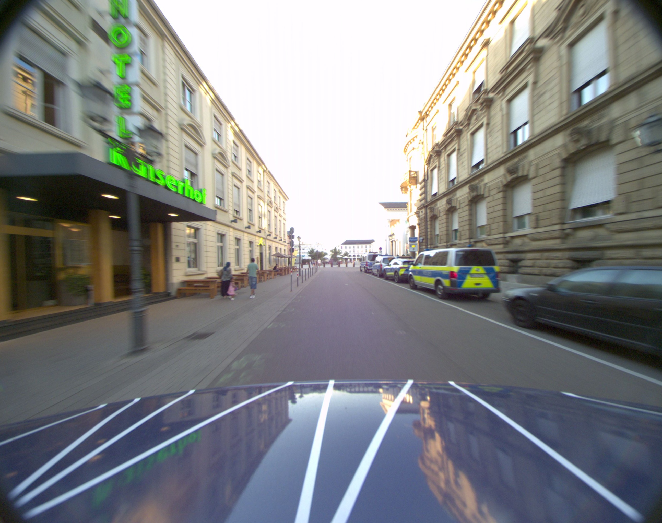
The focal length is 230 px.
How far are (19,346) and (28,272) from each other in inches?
146

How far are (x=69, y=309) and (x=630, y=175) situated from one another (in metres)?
18.9

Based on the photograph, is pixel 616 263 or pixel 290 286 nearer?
pixel 616 263

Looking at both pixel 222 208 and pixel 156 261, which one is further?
pixel 222 208

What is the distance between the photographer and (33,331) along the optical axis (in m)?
5.48

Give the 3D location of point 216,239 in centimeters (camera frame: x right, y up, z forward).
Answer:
(-695, 148, 1395)

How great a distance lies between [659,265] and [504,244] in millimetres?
6878

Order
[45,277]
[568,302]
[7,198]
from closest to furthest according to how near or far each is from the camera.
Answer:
[568,302] → [7,198] → [45,277]

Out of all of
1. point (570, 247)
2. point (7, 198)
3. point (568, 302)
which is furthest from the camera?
point (570, 247)

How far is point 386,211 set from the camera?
259ft

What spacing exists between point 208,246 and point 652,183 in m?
18.1

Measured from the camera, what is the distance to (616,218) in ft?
28.6

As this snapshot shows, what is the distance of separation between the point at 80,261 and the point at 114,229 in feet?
5.65

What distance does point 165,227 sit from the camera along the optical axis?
9849 millimetres

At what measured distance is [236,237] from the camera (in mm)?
16994

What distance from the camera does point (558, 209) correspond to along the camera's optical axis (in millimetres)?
10677

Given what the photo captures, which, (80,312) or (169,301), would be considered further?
(169,301)

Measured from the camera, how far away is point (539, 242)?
11.8 meters

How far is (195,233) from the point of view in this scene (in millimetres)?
12096

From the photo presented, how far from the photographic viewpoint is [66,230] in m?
7.51

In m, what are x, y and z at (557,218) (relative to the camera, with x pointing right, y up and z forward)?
(10.36, 2.10, 10.67)

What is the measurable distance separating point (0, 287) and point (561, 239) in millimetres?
18508

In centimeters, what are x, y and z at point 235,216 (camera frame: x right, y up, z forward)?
(-695, 343, 1666)
